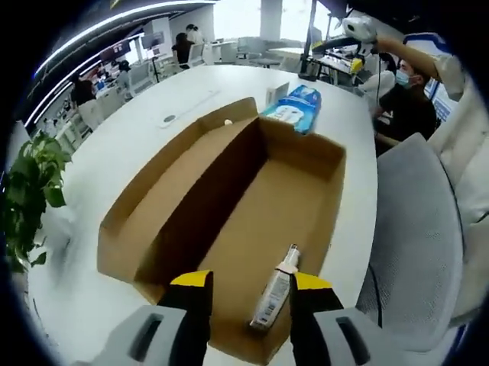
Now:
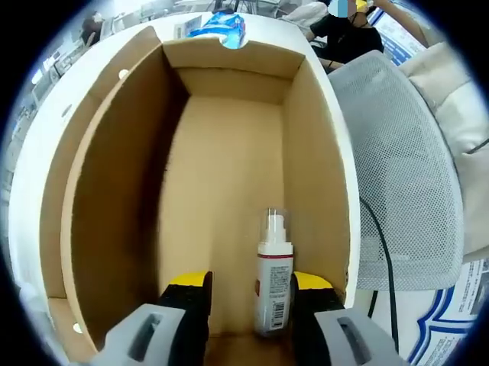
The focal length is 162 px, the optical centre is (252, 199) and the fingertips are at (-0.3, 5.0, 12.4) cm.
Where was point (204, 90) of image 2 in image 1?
[278, 156]
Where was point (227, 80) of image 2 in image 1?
[295, 154]
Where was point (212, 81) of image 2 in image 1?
[284, 151]
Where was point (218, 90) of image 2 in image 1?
[288, 160]
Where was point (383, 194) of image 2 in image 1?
[395, 273]
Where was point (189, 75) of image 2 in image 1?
[271, 143]
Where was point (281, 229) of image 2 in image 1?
[295, 259]
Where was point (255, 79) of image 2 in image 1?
[313, 159]
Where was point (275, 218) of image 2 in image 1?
[294, 251]
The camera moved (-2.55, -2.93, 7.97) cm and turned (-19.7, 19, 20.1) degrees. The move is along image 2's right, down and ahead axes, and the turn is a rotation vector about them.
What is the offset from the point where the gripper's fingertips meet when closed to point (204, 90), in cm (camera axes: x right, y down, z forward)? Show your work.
Match in image 1: (278, 156)
Lens distortion: too large to triangulate
Depth by eye: about 16.2 cm
Right of the camera: about -6.0 cm
Down from the camera: about -13.7 cm
Offset = (right, down, depth) - fingertips = (-6.0, -13.7, 16.2) - (-0.3, 5.0, 12.4) = (-5.7, -18.7, 3.8) cm
Is that point where the fingertips would close? no
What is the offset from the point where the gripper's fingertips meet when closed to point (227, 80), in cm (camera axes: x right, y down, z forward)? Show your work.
Match in image 1: (295, 154)
Lens distortion: too large to triangulate
Depth by eye: about 15.0 cm
Right of the camera: about -2.9 cm
Down from the camera: about -14.0 cm
Offset = (right, down, depth) - fingertips = (-2.9, -14.0, 15.0) - (-0.3, 5.0, 12.4) = (-2.6, -19.0, 2.6) cm
Is that point where the fingertips would close? no
